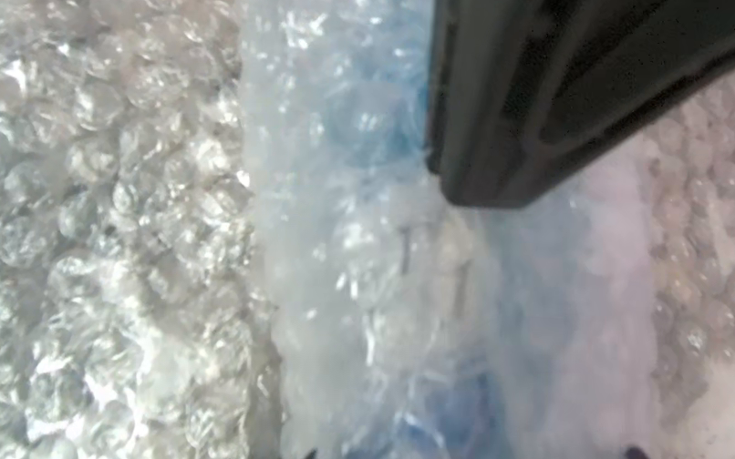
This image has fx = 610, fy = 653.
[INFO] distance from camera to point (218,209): 145 mm
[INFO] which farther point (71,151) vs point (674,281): point (674,281)
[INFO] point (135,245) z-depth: 142 mm
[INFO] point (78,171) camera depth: 141 mm
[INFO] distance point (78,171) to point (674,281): 150 mm
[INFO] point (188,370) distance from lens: 141 mm
